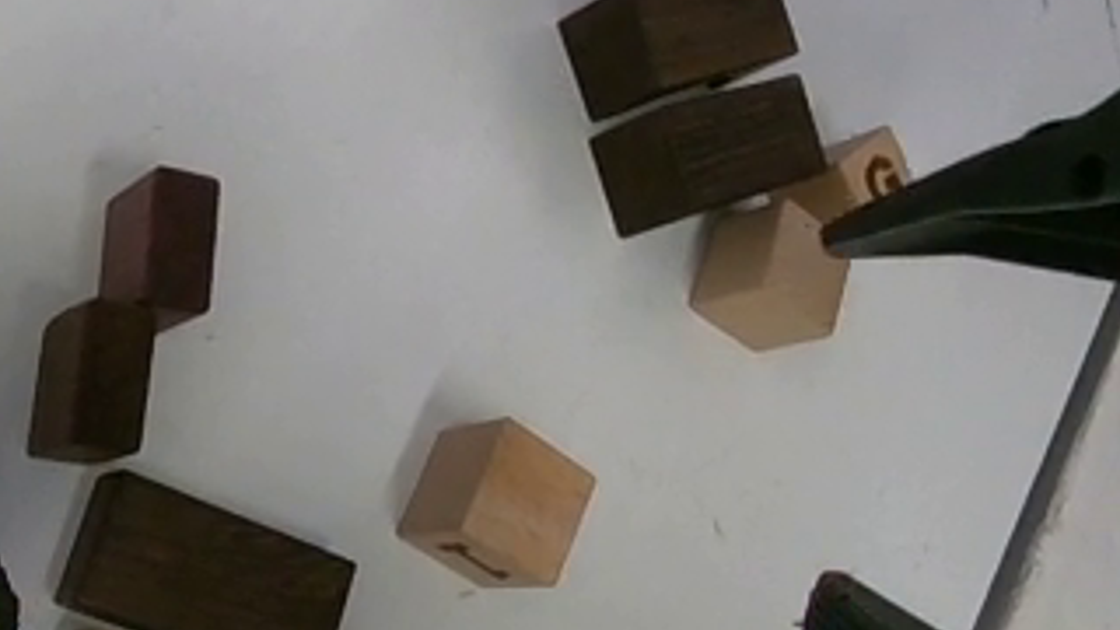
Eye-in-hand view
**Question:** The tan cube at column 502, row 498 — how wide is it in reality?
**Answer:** Around 38 mm across.

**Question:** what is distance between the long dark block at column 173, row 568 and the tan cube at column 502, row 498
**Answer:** That's roughly 76 mm.

